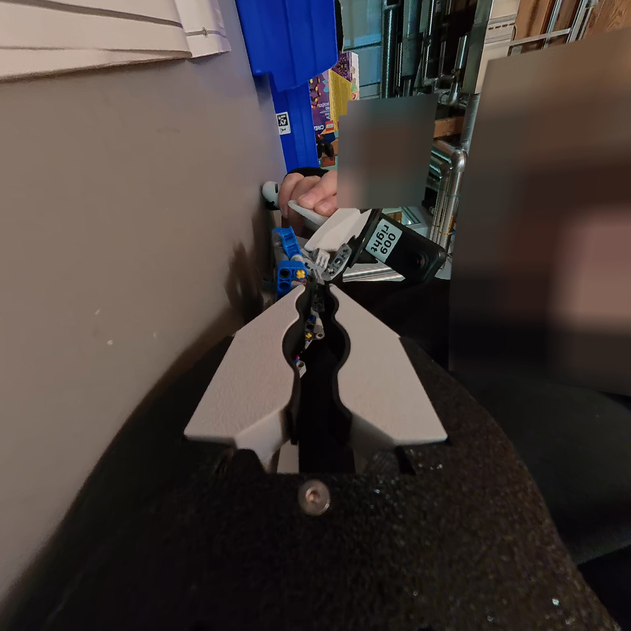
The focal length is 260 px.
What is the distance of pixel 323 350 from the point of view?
0.395 m

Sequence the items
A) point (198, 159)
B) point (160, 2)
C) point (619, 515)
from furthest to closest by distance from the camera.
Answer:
1. point (619, 515)
2. point (198, 159)
3. point (160, 2)

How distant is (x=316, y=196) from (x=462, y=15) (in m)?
5.713

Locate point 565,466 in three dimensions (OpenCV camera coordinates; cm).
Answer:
(22.8, 13.7, 24.1)

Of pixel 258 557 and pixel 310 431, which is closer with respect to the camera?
pixel 258 557

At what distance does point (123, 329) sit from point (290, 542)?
66mm

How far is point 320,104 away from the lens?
0.639 meters

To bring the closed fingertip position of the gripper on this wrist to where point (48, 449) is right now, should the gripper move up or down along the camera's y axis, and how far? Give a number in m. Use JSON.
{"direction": "down", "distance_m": 0.040}

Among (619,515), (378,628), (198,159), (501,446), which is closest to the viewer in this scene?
(378,628)

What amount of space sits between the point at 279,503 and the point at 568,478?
31.9cm

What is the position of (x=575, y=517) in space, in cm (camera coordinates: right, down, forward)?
(21.9, 16.9, 22.2)

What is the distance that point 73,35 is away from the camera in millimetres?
62

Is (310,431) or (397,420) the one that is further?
(310,431)

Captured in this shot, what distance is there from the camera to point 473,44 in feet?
9.049

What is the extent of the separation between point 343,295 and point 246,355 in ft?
0.177

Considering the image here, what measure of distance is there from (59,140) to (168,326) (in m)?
0.055

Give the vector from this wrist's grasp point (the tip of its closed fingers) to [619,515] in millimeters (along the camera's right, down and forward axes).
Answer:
(234, 169, 52)

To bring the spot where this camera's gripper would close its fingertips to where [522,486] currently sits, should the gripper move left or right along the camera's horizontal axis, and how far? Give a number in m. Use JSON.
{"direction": "right", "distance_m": 0.043}

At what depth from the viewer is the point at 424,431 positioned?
66 millimetres

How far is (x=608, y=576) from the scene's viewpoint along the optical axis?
20.1 cm

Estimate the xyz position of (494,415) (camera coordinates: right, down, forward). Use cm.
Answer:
(18.6, 10.4, 27.5)

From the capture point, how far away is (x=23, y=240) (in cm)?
5.2

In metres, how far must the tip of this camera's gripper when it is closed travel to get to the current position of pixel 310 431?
0.219

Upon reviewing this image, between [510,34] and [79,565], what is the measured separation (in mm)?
4233

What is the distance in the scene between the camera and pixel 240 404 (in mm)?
72

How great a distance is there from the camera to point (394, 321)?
38.1 cm

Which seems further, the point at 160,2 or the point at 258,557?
the point at 160,2
